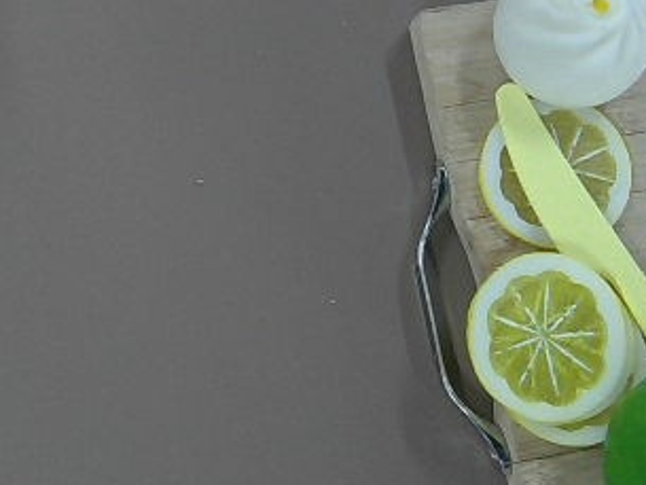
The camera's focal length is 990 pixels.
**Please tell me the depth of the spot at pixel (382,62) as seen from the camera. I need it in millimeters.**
396 millimeters.

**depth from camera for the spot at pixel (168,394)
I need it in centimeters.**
37.0 centimeters.

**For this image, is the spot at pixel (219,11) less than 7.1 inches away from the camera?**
No.

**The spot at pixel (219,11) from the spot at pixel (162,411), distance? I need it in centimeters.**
15.8 centimeters.

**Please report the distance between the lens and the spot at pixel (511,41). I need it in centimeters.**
36.5 centimeters.

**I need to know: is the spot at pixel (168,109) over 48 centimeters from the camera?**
No.

